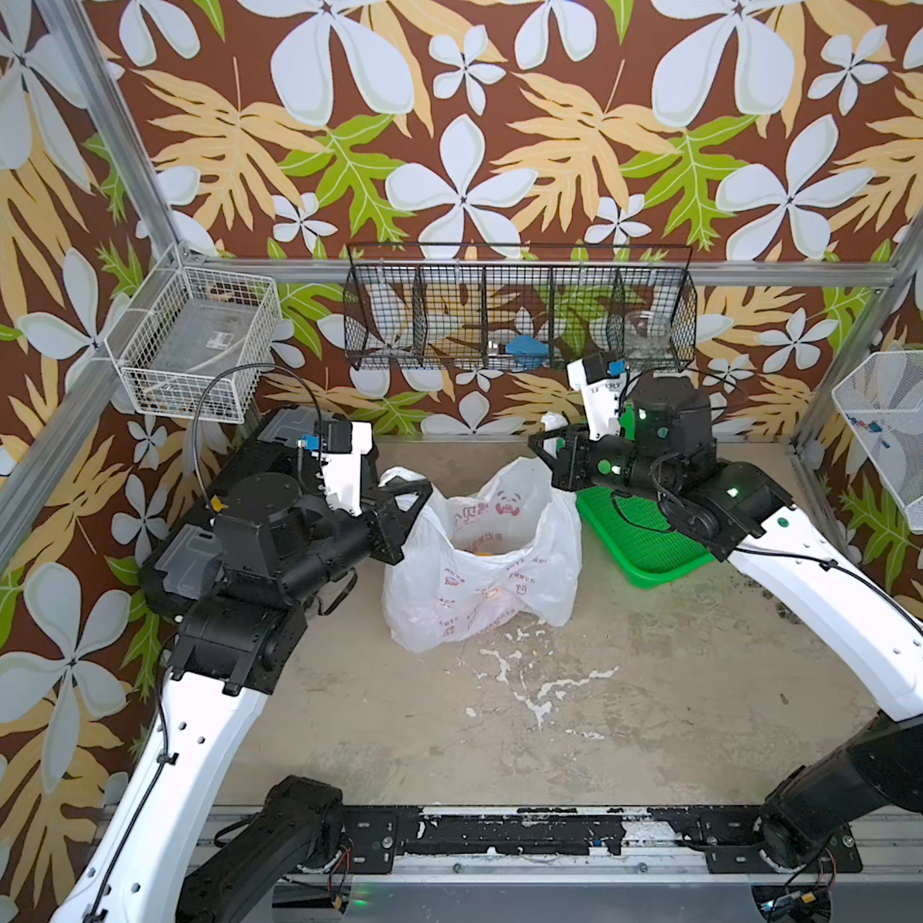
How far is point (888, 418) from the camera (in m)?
1.006
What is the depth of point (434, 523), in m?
0.654
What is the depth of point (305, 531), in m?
0.490
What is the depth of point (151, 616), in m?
0.893
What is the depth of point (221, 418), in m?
0.821
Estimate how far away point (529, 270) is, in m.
0.934
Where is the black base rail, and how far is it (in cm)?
(731, 842), 75.3 cm
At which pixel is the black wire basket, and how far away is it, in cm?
(461, 308), 99.8 cm
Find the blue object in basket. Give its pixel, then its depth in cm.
(528, 353), 95.9 cm
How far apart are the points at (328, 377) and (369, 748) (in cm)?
70.5
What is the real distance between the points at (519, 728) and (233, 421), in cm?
62.0
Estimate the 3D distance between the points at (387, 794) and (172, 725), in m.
0.466
